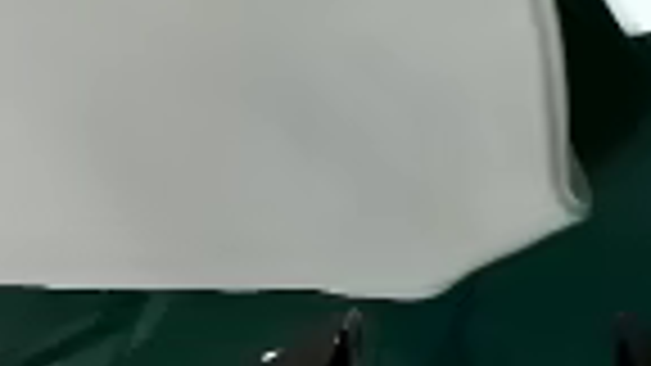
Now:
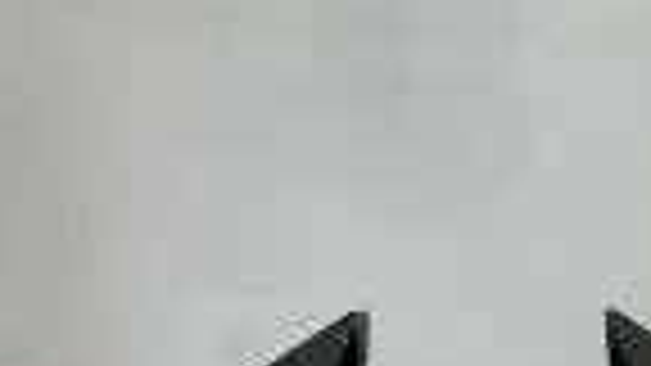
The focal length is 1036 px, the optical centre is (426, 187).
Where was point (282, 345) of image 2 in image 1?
[66, 144]
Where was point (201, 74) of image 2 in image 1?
out of view
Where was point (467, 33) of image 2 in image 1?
out of view
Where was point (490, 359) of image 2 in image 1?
[243, 74]
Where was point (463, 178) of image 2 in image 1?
out of view
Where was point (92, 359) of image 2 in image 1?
out of view
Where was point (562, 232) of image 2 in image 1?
out of view
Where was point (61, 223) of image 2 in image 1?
out of view
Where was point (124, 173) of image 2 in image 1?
out of view
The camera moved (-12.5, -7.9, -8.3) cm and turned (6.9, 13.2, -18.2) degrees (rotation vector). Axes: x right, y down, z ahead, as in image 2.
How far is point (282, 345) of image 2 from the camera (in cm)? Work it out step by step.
Match in image 1: (66, 144)
Lens distortion: small
Corrected for the turn = (66, 144) rotated by (-6.9, -13.2, 18.2) degrees = (-208, 106)
Shift in x = -208 − 282 = -490 px
Pixels from centre = -208 − 426 = -634 px
Depth = (focal length × move right − pixels from centre × move ahead) ÷ shift = (1036 × (-12.5) − (-634) × (-8.3)) ÷ (-490) = (-12950 − 5262.2) ÷ (-490) = -18212.2 ÷ (-490) = 37.2 cm
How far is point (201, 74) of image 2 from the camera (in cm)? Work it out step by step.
Match in image 1: out of view, so can't triangulate
Depth by eye ≈ 34.2 cm
